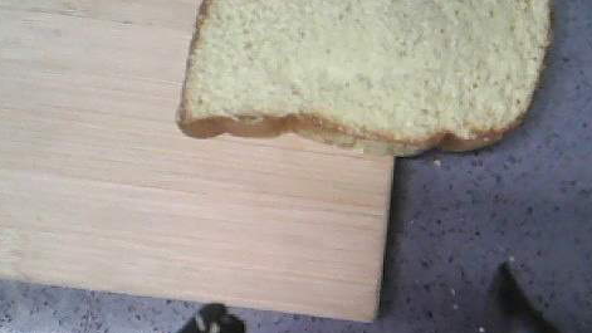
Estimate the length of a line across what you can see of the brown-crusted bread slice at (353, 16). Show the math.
True size ≈ 13.9 cm
Edges: (203, 3), (548, 34)
Apparent size = √((548 − 203)² + (34 − 3)²) = 346 px
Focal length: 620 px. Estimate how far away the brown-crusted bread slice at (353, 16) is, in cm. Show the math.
Depth = focal length × true size / apparent size = 620 × 13.9 / 346 = 24.9 cm
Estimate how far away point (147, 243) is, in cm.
24.2
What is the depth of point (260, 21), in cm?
24.6
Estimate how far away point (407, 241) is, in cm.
26.1
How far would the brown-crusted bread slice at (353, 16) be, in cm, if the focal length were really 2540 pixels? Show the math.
Depth = focal length × true size / apparent size = 2540 × 13.9 / 346 = 102.0 cm
